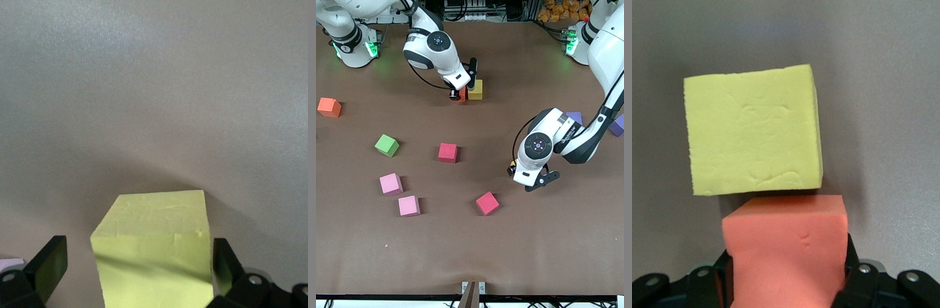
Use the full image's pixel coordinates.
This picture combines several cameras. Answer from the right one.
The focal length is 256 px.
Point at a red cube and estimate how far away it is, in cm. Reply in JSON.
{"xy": [787, 244], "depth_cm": 12.3}
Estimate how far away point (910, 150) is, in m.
0.172
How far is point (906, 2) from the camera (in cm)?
17.0
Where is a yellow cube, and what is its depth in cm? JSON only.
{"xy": [754, 138], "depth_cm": 12.3}
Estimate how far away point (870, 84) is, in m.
0.174
